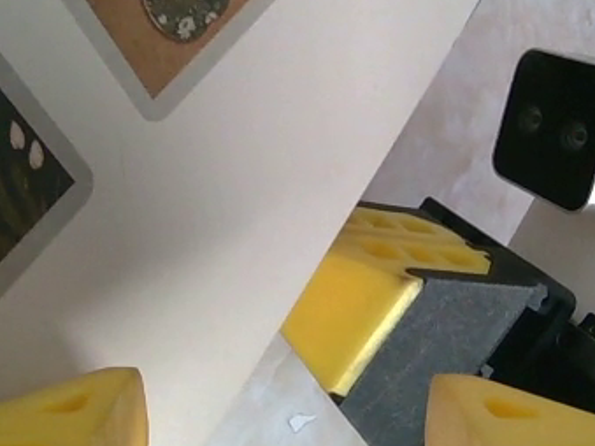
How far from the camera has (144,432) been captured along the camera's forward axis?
0.316 feet

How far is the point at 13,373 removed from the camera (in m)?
0.09

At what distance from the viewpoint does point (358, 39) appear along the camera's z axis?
0.14m

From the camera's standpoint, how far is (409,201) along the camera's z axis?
0.32m

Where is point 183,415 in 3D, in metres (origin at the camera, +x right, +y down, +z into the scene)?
(-0.018, 0.030, 0.111)

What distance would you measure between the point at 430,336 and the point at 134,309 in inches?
3.36

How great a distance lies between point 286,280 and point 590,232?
11.6 centimetres

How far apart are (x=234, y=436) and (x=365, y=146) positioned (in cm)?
13.9

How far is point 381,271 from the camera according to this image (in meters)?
0.16

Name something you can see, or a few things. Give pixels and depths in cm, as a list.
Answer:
- white box [309, 132]: 12.8 cm

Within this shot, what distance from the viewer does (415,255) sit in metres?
0.18

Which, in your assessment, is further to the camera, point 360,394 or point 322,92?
point 360,394

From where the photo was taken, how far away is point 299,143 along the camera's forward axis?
126 millimetres

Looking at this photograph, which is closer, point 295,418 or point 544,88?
point 544,88

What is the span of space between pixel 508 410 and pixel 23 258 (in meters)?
0.06

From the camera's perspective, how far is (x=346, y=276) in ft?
0.53

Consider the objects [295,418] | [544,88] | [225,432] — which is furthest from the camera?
[295,418]

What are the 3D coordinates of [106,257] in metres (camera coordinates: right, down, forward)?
(-0.027, 0.005, 0.096)
